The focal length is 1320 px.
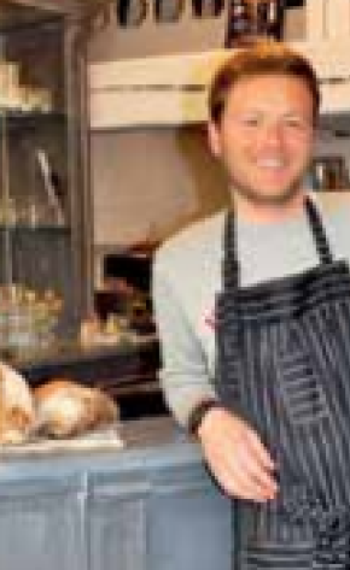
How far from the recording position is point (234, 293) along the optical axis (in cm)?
200

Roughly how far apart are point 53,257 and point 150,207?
1.61 m

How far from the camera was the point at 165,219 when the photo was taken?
264 inches

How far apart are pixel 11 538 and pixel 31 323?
2519 millimetres

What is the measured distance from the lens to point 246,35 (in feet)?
11.0

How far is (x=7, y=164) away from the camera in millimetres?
4933

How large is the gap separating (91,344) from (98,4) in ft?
4.62

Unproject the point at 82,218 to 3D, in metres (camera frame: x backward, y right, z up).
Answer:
(-5.04, -0.35, 0.25)

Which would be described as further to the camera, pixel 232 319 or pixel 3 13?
pixel 3 13

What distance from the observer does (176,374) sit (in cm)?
215

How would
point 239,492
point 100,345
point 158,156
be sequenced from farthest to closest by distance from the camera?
point 158,156 → point 100,345 → point 239,492

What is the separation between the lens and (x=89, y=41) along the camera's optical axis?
19.2ft

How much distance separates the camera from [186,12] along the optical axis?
5.76 metres

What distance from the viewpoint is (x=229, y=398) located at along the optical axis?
200 centimetres

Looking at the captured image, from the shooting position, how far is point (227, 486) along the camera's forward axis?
194cm

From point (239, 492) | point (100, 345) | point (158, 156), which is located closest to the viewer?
point (239, 492)

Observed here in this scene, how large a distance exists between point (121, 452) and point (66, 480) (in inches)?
4.0

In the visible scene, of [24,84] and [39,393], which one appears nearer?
[39,393]

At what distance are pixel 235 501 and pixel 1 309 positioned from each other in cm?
247

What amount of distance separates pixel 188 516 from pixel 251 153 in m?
0.60

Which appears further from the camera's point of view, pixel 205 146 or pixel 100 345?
pixel 205 146

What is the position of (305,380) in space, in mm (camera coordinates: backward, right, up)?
(-1926, 190, -139)

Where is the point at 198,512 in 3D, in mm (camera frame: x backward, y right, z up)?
(-2151, 38, -373)
